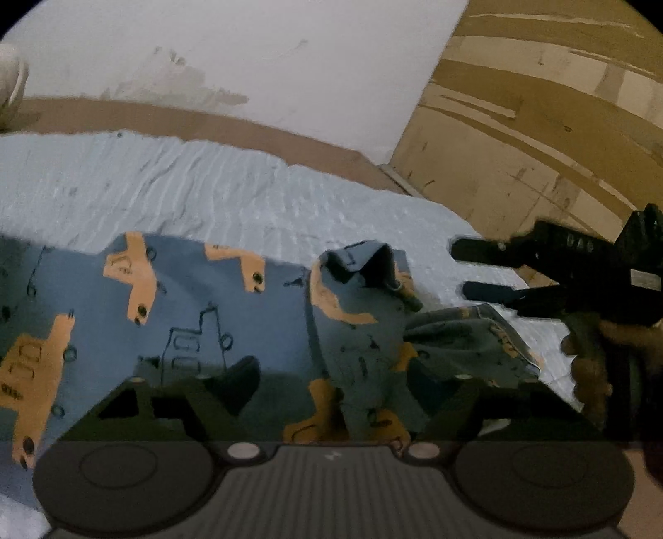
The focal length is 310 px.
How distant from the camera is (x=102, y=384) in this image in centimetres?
12.6

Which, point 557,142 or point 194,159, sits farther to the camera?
point 557,142

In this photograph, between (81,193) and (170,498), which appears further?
(81,193)

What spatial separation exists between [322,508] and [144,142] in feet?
1.947

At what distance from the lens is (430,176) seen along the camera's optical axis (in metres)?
1.123

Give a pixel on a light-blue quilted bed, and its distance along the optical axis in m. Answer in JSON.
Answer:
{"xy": [216, 187], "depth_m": 0.371}

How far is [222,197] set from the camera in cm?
35.5

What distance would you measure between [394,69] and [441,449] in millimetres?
1511

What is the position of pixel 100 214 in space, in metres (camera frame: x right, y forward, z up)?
(-0.245, 0.245, 0.076)

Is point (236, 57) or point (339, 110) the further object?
point (339, 110)

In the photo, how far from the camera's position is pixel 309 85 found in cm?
112.0

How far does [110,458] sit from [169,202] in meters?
0.331

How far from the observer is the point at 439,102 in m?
1.103

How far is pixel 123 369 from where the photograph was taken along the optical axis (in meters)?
0.140

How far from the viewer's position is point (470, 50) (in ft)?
3.029

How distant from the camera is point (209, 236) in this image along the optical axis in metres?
0.288

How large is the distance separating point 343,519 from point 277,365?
155mm

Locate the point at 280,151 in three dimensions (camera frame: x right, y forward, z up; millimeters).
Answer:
(-170, 881, 425)
